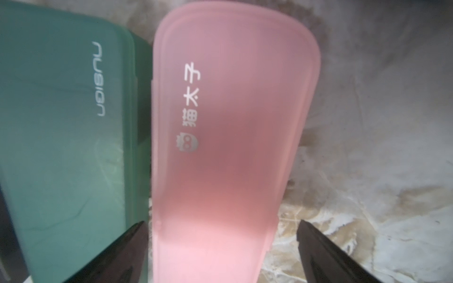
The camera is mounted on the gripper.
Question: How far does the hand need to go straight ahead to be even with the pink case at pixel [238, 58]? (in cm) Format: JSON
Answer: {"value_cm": 1.2}

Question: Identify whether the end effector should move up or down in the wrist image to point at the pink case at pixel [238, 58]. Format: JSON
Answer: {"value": "up"}

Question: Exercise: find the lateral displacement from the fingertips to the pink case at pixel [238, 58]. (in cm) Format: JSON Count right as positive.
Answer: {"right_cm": 0.6}

